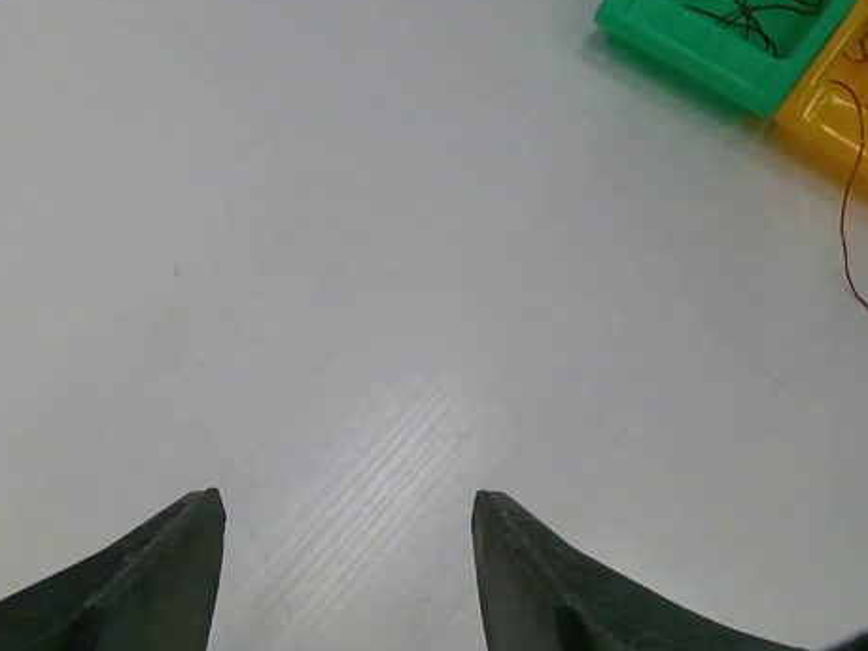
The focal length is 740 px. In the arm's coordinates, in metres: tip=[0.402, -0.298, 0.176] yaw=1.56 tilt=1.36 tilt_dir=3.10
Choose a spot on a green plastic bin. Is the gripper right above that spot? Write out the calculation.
Green plastic bin: pixel (659, 4)
Where the gripper would land: (300, 648)
Offset right in the image ≈ 0.188 m
Offset up in the image ≈ 0.357 m
Image right, in the arm's axes = (cos(yaw), sin(yaw)) = (cos(1.56), sin(1.56)) = (0.011, 1.000)
Image up, in the arm's axes = (-sin(yaw), cos(yaw)) = (-1.000, 0.011)
Move = offset right · image right + offset up · image up = 0.188 · (0.011, 1.000) + 0.357 · (-1.000, 0.011) = (-0.355, 0.192) m
Target = tip + move = (0.402, -0.298) + (-0.355, 0.192) = (0.047, -0.106) m
Length of the move = √((-0.355)² + 0.192²) = 0.404 m
Lined up (within 0.02 m)? 0.404 ≥ 0.02, so no
